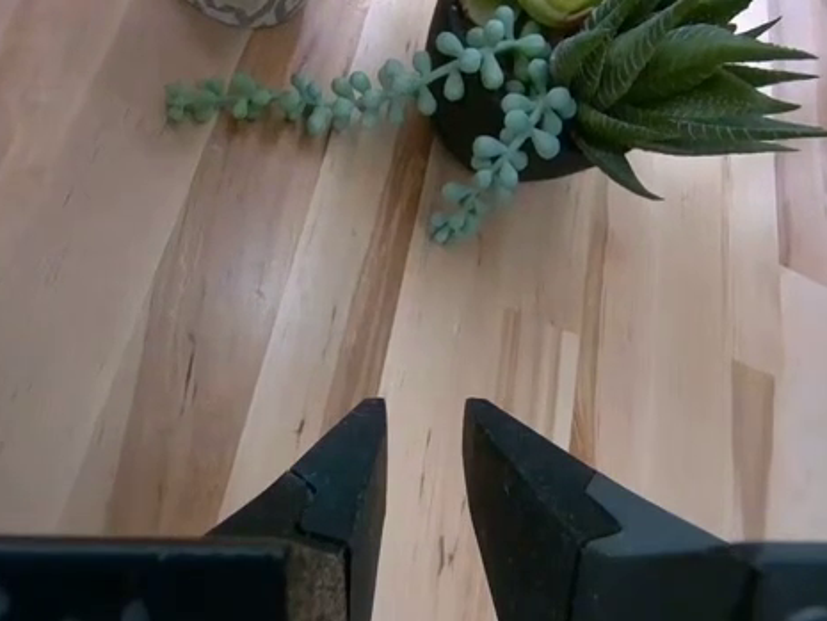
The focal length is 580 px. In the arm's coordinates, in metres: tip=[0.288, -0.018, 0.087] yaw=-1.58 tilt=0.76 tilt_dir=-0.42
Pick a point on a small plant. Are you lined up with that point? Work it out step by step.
Small plant: pixel (646, 82)
Where the gripper would land if lowered vertically: (307, 470)
Offset right in the image ≈ 0.081 m
Offset up in the image ≈ 0.113 m
Image right, in the arm's axes = (cos(yaw), sin(yaw)) = (cos(-1.58), sin(-1.58)) = (-0.009, -1.000)
Image up, in the arm's axes = (-sin(yaw), cos(yaw)) = (1.000, -0.009)
Move = offset right * image right + offset up * image up = 0.081 * (-0.009, -1.000) + 0.113 * (1.000, -0.009) = (0.112, -0.082) m
Target = tip + move = (0.288, -0.018) + (0.112, -0.082) = (0.400, -0.100) m
Length of the move = sqrt(0.112^2 + (-0.082)^2) = 0.139 m
Lined up (within 0.02 m)? 0.139 >= 0.02, so no
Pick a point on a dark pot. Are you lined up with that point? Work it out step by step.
Dark pot: pixel (468, 118)
Where the gripper would land if lowered vertically: (307, 470)
Offset right in the image ≈ 0.049 m
Offset up in the image ≈ 0.131 m
Image right, in the arm's axes = (cos(yaw), sin(yaw)) = (cos(-1.58), sin(-1.58)) = (-0.009, -1.000)
Image up, in the arm's axes = (-sin(yaw), cos(yaw)) = (1.000, -0.009)
Move = offset right * image right + offset up * image up = 0.049 * (-0.009, -1.000) + 0.131 * (1.000, -0.009) = (0.131, -0.050) m
Target = tip + move = (0.288, -0.018) + (0.131, -0.050) = (0.419, -0.068) m
Length of the move = sqrt(0.131^2 + (-0.050)^2) = 0.140 m
Lined up (within 0.02 m)? 0.140 >= 0.02, so no
